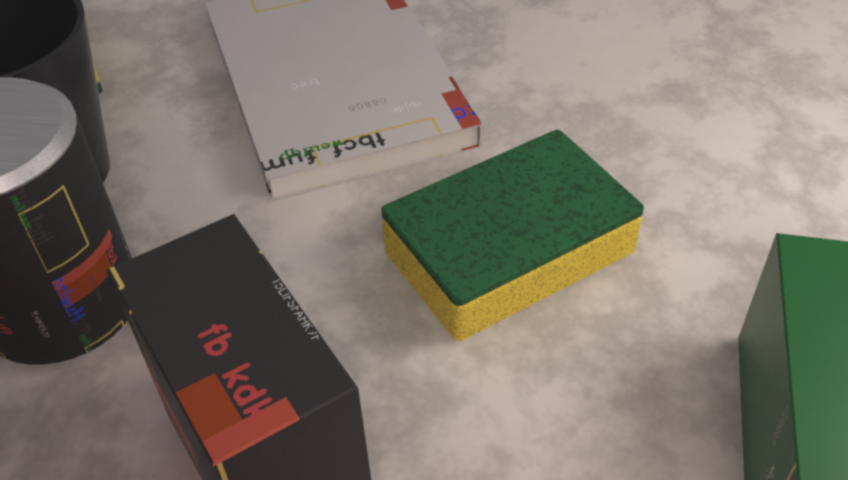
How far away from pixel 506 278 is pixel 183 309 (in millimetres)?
149

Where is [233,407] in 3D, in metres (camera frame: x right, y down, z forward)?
(-0.059, 0.052, 0.285)

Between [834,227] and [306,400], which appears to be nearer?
[306,400]

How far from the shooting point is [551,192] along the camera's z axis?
1.437ft

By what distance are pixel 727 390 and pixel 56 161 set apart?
0.290m

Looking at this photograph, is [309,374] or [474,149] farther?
[474,149]

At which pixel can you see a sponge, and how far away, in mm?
(509, 232), 421 mm

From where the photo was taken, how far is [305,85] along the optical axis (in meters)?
0.525

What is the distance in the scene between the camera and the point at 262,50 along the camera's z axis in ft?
1.801

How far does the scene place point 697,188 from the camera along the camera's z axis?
0.483 m

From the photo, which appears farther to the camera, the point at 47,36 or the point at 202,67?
the point at 202,67

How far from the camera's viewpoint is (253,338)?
0.303 metres

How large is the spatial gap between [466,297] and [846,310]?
148 mm

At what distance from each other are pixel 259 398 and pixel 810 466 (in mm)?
176

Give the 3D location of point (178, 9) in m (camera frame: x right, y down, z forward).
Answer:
(-0.162, -0.152, 0.611)

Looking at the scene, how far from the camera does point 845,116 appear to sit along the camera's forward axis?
0.519 meters

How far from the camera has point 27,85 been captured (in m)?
0.378

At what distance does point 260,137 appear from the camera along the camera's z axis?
49.5 centimetres
